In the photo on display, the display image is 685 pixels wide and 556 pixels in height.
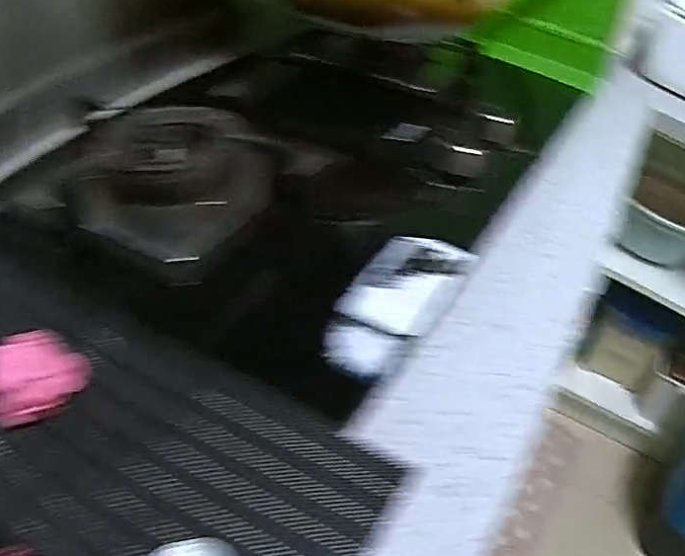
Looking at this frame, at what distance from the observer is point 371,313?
1.282 ft

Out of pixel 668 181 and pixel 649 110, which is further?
pixel 668 181

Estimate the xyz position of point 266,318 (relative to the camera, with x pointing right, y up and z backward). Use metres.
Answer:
(-0.047, -0.025, -0.381)

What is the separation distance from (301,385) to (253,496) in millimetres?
75

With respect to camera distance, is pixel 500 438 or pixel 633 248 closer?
pixel 500 438

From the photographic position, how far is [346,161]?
0.54 meters

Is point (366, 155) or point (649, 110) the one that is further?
point (649, 110)

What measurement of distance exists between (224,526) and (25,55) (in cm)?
49.3

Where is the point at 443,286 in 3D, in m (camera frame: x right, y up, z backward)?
(0.069, -0.005, -0.420)

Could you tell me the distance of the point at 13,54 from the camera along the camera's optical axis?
0.50 m

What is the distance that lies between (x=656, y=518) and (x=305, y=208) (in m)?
1.02

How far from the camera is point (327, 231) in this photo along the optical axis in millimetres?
456

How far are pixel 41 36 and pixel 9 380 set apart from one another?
39.7 cm

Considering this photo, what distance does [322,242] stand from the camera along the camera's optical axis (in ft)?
1.46

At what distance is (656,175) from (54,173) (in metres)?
1.20

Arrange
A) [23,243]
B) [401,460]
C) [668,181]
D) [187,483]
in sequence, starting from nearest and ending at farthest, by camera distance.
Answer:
[187,483]
[401,460]
[23,243]
[668,181]

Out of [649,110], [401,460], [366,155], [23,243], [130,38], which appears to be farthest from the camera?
[649,110]

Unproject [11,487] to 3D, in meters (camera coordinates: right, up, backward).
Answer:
(-0.179, -0.100, -0.276)

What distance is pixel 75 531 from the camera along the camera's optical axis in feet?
0.86

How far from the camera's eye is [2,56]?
1.604ft

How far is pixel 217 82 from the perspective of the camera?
68.5 centimetres

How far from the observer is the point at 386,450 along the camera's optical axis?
12.49 inches

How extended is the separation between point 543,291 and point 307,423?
21.8 cm
